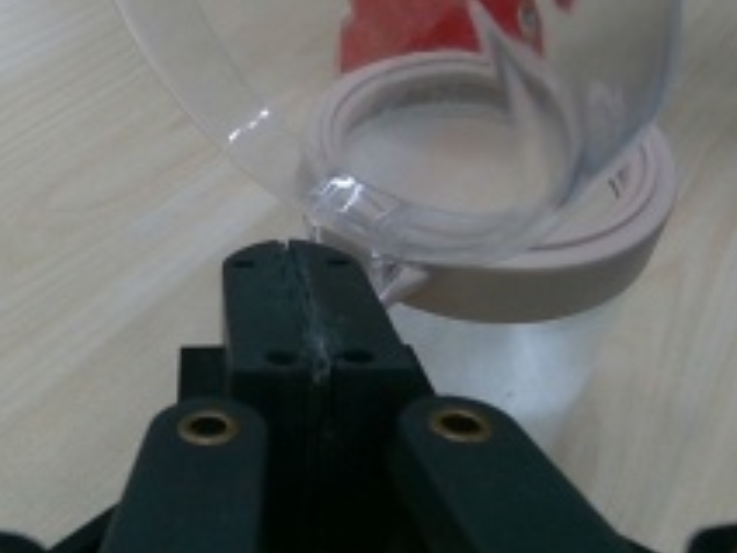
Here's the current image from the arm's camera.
What is the true 3D distance from the spot at (415, 252) to the spot at (112, 147)? -> 8.6 inches.
If you measured straight from the spot at (620, 373) to the spot at (151, 339) with a ruler, what would you get? -> 5.9 inches.
Roughly how far is the spot at (307, 415) from the spot at (690, 530) in the actual scene? -> 6.9 inches.
